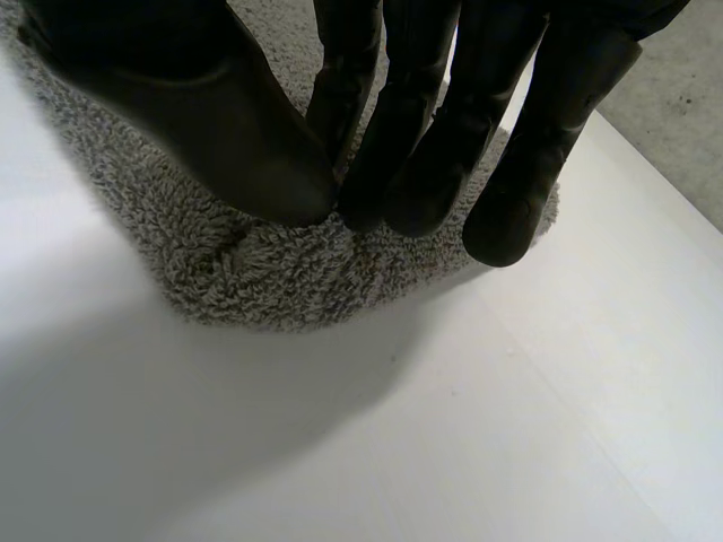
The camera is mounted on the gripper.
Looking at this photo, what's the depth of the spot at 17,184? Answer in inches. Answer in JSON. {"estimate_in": 7.0}
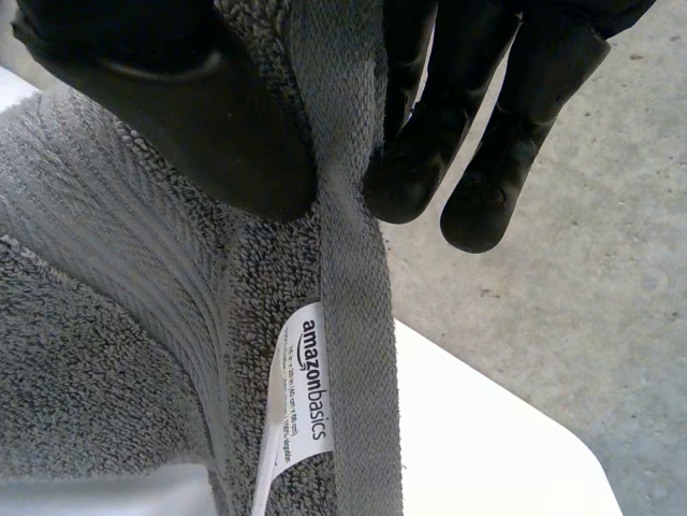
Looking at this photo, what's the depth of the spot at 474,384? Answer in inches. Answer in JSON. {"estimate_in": 22.9}
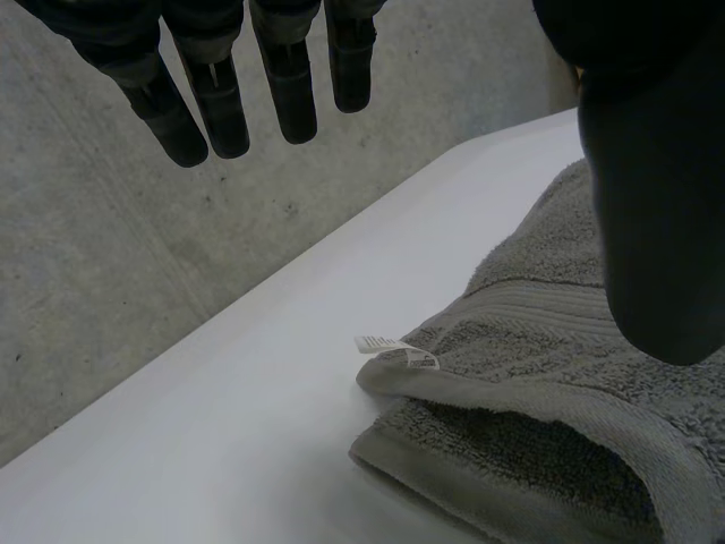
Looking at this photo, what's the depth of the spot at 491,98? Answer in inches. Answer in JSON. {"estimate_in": 41.4}
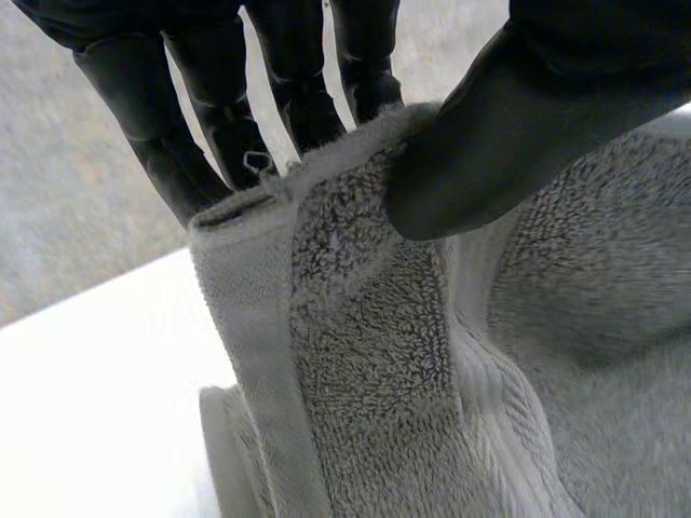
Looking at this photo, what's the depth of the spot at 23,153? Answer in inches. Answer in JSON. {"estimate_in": 20.3}
